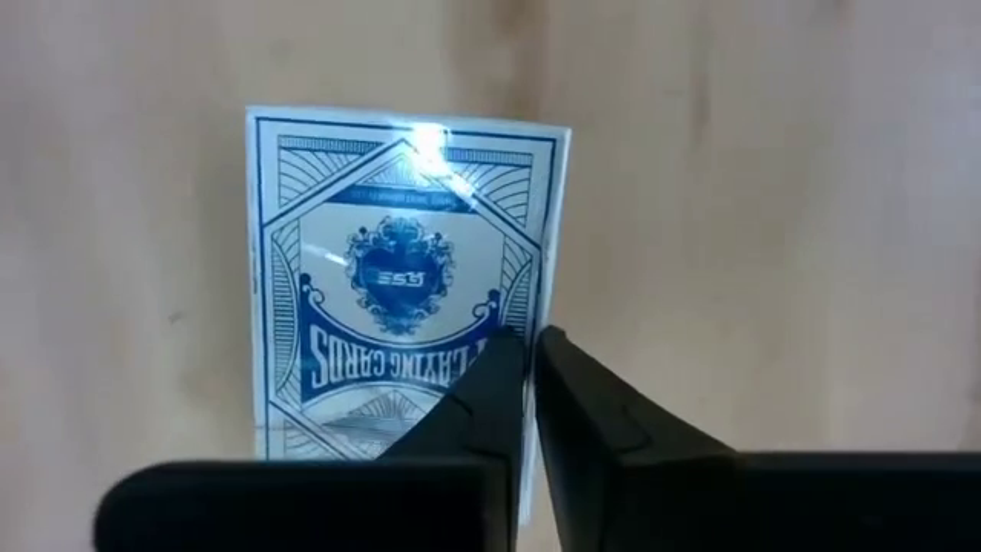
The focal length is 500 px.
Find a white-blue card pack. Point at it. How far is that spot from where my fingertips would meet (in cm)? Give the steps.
Where the fingertips would meet: at (536, 356), depth ≈ 10.9 cm
White-blue card pack: at (406, 201), depth ≈ 9.7 cm
Ahead = object depth − fingertip depth = 9.7 − 10.9 = -1.2 cm
Right of the fingertips ≈ -2.6 cm
Down from the fingertips ≈ -3.2 cm
Total distance = √(ahead² + right² + down²) = √((-1.2)² + (-2.6)² + (-3.2)²) = 4.3 cm
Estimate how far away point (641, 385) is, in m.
0.112
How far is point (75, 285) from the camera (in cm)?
11.7
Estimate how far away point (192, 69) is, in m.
0.102
